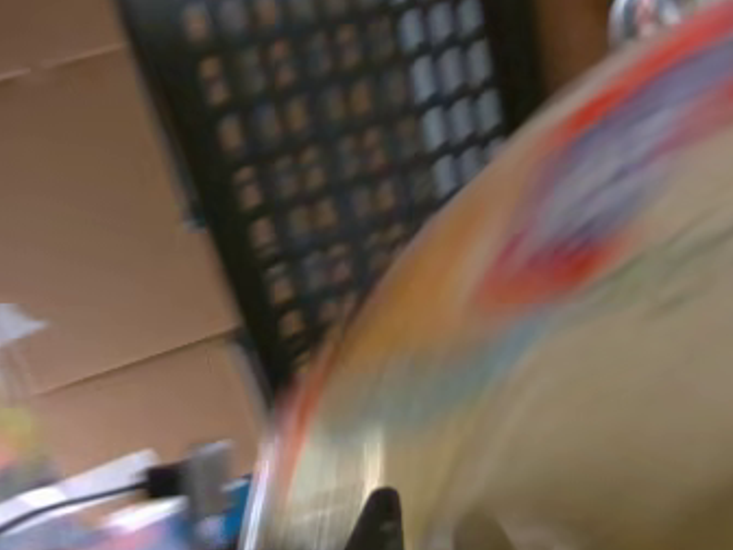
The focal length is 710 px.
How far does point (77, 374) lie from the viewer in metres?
0.938

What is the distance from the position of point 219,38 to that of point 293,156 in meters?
0.087

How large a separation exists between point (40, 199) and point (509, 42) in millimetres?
616

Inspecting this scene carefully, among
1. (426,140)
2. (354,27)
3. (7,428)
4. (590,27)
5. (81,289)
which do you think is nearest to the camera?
(590,27)

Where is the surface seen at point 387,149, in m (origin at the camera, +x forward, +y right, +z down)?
(0.502, 0.015, -0.089)

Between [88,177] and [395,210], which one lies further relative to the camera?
[88,177]

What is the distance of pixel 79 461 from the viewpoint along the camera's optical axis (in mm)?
980

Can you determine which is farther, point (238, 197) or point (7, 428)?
point (7, 428)

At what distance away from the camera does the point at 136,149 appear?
0.867 meters

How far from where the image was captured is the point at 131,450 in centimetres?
98.4

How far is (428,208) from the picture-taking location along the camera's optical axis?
525mm

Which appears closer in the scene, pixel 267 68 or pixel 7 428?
pixel 267 68

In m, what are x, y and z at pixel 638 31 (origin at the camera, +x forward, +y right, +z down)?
(0.346, 0.136, -0.122)

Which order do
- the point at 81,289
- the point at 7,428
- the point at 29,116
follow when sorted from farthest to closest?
the point at 7,428 > the point at 81,289 > the point at 29,116

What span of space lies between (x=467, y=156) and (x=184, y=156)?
20.1 cm

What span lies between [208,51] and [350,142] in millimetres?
110

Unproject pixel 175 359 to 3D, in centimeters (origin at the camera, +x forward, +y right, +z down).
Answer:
(95.5, -25.1, 11.1)

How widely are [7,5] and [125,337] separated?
0.409 m

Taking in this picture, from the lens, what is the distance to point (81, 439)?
970 mm

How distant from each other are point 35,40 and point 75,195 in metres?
0.179

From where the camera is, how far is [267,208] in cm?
48.7

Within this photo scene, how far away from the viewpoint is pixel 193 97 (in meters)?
0.450

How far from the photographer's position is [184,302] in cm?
92.4
